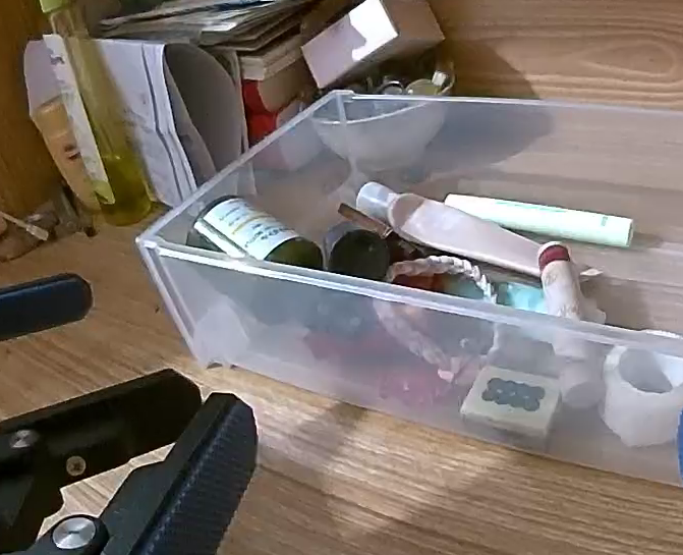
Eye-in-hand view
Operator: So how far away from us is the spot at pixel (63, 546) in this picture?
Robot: 7.5 cm
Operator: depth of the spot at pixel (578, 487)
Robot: 20.7 cm
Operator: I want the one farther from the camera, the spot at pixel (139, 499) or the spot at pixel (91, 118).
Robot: the spot at pixel (91, 118)
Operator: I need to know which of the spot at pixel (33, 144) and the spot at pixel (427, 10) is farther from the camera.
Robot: the spot at pixel (33, 144)
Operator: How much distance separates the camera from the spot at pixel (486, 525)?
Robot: 20.7 cm
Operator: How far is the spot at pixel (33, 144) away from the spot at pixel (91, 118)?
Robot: 15.4 cm
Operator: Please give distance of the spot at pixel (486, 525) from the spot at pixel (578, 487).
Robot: 3.7 cm
